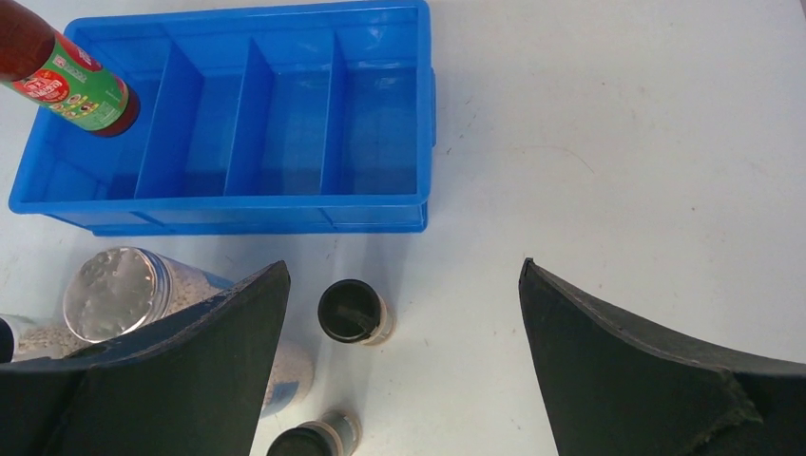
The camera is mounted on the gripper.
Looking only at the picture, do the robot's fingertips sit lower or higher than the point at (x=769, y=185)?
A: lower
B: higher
A: lower
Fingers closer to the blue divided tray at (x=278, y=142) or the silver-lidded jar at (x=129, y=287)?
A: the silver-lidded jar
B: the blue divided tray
A: the silver-lidded jar
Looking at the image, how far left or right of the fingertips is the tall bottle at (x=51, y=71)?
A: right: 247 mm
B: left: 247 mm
B: left: 247 mm
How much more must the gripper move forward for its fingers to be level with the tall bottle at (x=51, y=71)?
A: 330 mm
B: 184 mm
B: 184 mm
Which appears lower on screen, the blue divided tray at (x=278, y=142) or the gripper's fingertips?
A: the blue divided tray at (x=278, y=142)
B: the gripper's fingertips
B: the gripper's fingertips
